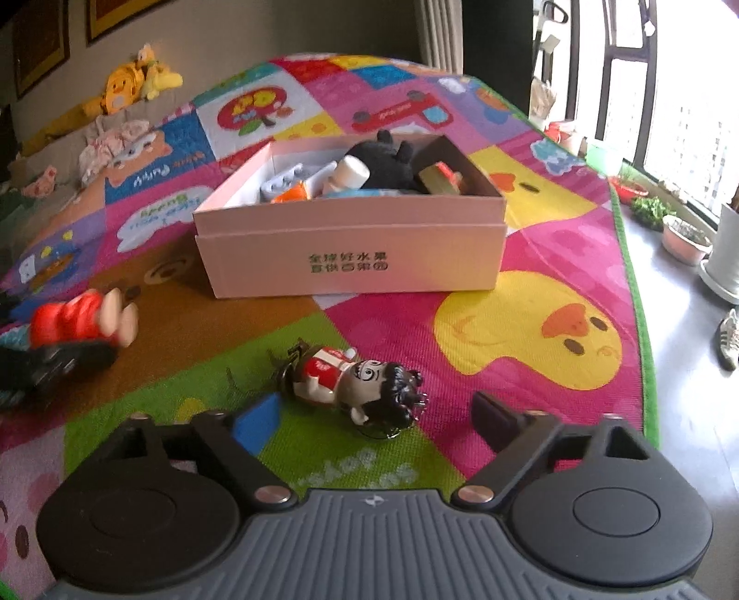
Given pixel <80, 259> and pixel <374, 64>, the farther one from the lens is pixel <374, 64>.
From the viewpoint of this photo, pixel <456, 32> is 78.4 cm away.
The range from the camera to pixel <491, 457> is 13.9 cm.
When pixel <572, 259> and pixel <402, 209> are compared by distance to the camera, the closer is pixel <402, 209>.
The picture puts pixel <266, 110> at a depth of 50.4 cm.
